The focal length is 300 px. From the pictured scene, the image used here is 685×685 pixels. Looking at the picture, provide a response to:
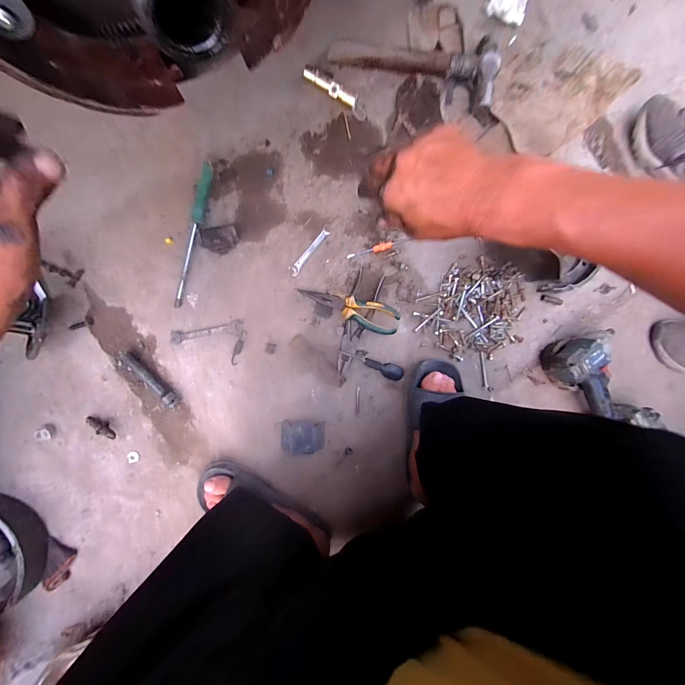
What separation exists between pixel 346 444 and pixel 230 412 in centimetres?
23.3

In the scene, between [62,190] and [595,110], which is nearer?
[62,190]

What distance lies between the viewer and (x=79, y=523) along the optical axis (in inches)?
21.64

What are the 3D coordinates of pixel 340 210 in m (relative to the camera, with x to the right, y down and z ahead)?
(-0.004, -0.250, 0.567)

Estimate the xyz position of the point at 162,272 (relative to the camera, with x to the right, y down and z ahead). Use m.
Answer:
(-0.327, -0.127, 0.546)

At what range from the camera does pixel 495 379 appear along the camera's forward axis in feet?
2.016

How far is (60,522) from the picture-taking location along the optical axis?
0.545 metres

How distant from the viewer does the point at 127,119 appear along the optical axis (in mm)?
493

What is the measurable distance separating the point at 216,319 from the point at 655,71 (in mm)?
1018

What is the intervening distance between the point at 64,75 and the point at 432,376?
1.782 ft

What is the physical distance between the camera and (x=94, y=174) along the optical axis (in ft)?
1.683

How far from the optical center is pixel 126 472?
1.817 feet

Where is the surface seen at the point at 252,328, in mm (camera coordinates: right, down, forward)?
(-168, -26, 565)

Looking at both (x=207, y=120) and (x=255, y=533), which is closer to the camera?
(x=255, y=533)

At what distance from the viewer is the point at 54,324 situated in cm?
52.3

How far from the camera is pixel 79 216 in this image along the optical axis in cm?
52.0

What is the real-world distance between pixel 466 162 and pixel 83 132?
0.613m

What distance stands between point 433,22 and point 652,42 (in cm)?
47.1

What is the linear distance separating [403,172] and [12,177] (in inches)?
11.03

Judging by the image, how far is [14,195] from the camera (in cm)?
20.0
